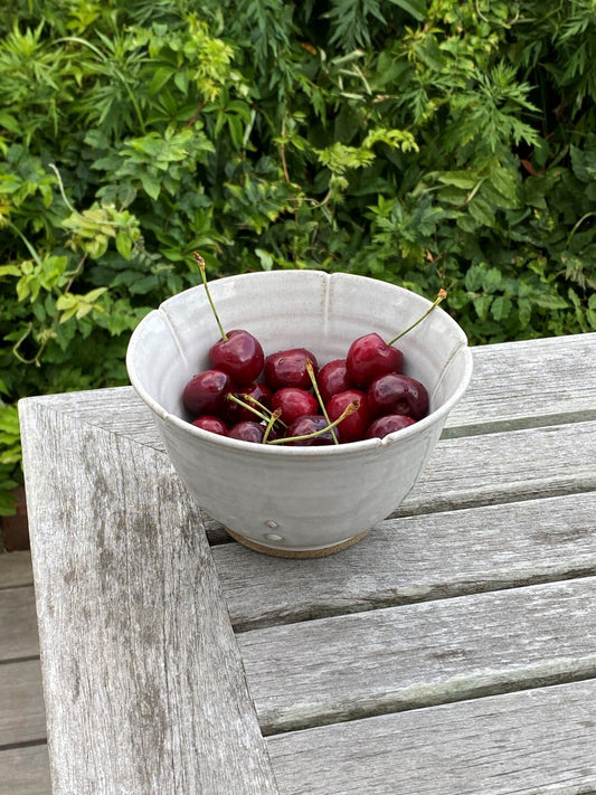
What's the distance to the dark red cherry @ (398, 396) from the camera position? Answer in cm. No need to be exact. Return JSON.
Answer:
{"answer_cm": 59}
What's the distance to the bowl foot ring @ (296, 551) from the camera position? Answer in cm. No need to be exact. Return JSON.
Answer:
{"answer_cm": 61}
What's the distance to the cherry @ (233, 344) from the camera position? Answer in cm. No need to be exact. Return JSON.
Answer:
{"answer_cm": 61}
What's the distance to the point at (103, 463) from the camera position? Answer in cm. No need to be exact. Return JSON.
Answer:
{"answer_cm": 67}
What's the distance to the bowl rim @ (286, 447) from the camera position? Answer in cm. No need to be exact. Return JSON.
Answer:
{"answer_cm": 53}
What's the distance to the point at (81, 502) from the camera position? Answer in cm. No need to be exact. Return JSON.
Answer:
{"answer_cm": 64}
